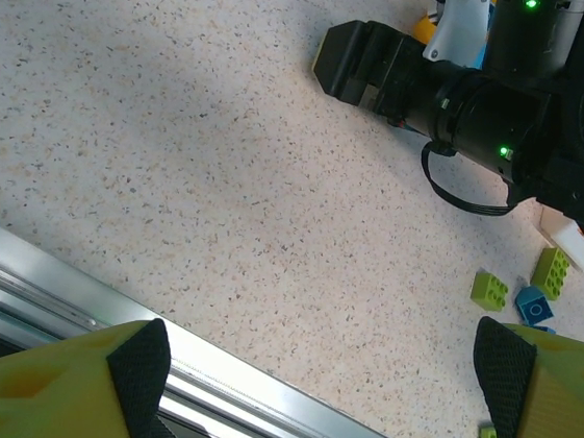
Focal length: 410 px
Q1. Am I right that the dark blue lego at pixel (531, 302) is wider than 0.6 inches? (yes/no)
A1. yes

